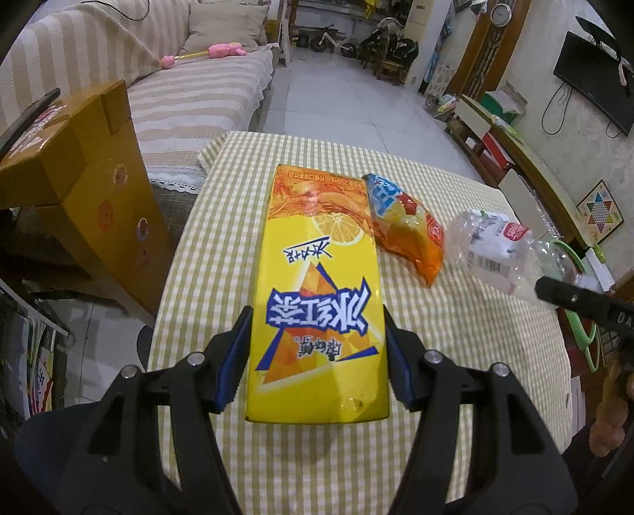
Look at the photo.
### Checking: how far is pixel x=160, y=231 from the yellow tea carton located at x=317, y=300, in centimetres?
24.5 cm.

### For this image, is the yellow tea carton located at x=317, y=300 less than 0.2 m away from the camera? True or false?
True.

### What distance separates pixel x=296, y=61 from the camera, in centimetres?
230.0 cm.

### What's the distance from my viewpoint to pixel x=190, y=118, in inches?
17.2 in.

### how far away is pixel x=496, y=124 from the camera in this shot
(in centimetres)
112.6 cm.

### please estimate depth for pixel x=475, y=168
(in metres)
1.444 m.

